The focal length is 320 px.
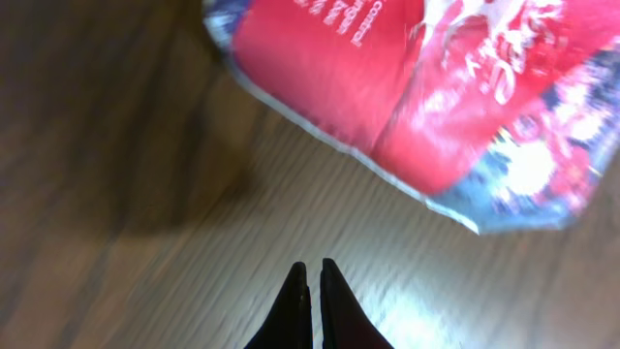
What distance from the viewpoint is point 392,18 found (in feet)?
0.272

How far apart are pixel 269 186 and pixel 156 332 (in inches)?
3.12

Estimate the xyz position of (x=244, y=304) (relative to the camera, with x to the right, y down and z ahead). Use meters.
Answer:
(-0.028, 0.059, 0.140)

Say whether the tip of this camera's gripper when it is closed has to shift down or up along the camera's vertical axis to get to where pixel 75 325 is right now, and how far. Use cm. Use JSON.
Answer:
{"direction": "down", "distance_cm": 2.8}

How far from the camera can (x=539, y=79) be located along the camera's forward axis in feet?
0.291

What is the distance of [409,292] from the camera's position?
0.154 metres

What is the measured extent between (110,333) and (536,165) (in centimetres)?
17.1

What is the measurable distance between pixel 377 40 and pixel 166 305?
0.132 metres

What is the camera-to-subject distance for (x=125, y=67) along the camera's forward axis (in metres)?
0.125

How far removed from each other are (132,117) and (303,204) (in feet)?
0.262

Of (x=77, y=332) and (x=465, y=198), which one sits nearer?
(x=465, y=198)

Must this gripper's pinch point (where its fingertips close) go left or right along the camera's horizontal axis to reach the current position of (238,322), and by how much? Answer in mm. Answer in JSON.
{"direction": "left", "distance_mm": 30}

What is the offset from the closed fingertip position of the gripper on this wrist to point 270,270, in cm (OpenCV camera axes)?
(-1.6, 0.9, 4.6)

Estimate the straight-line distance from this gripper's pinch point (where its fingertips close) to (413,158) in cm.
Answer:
5.1

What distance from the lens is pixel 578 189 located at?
97 millimetres

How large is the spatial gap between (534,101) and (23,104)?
178mm

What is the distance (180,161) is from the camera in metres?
0.132

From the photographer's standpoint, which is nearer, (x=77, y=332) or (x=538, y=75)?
(x=538, y=75)

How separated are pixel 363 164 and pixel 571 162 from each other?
74 millimetres

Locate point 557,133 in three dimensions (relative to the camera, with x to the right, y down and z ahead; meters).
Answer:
(0.074, -0.012, 0.092)

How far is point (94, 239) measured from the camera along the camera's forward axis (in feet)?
0.418

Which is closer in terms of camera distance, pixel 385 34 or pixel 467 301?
pixel 385 34

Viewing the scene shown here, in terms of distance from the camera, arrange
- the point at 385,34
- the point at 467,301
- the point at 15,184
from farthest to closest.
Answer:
the point at 467,301 → the point at 15,184 → the point at 385,34

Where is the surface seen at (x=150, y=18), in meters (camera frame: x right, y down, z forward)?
(-0.063, -0.062, 0.126)

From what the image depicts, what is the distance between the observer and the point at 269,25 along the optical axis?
8.4 centimetres

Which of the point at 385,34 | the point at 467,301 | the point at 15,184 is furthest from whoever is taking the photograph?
the point at 467,301

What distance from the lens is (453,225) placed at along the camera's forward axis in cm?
15.6
